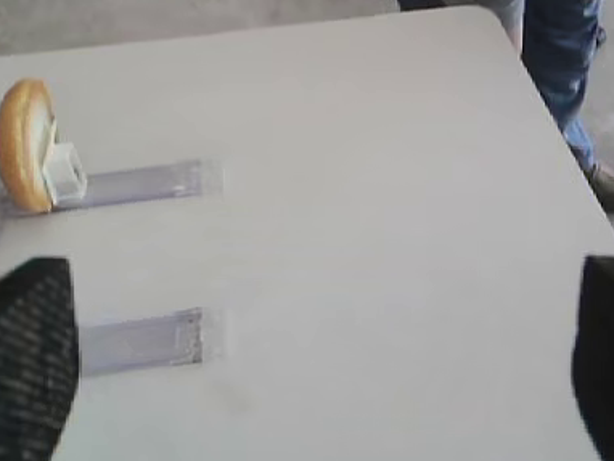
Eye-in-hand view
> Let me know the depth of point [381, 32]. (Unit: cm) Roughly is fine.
75 cm.
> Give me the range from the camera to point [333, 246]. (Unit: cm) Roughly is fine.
56 cm.
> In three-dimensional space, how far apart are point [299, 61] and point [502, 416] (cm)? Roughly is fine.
39 cm.
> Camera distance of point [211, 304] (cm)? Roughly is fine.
53 cm.
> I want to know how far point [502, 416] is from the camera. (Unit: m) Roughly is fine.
0.46 m.
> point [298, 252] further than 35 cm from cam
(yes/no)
Yes.
